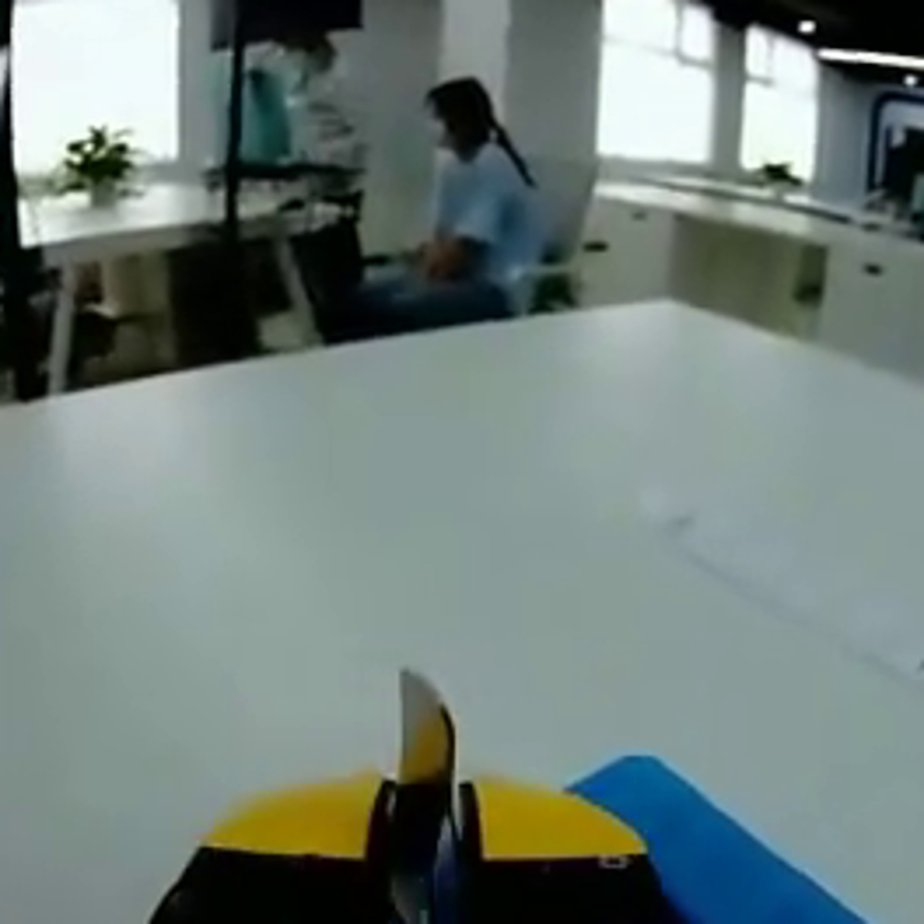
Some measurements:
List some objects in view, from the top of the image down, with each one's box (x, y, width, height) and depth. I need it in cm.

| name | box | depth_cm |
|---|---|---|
| green potted plant | [52, 126, 84, 77] | 292.0 |
| office chair | [525, 158, 73, 154] | 223.5 |
| white desk | [21, 186, 294, 210] | 201.2 |
| white cabinet | [581, 196, 95, 108] | 316.0 |
| white cabinet | [816, 242, 108, 132] | 222.8 |

